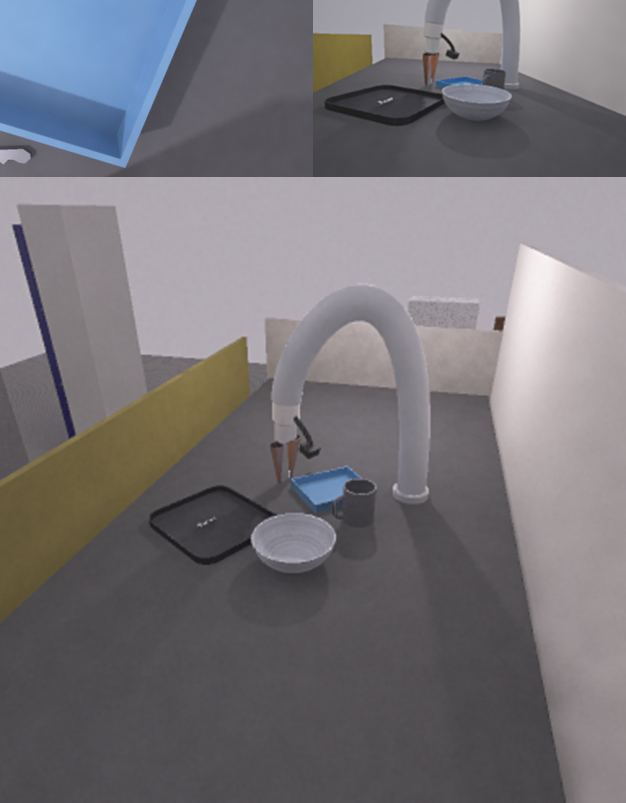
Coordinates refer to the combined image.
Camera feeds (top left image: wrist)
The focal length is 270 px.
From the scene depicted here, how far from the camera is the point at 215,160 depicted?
135 mm

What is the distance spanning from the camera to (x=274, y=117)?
0.13 metres

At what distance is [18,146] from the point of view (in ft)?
0.37

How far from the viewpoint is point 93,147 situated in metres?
0.10
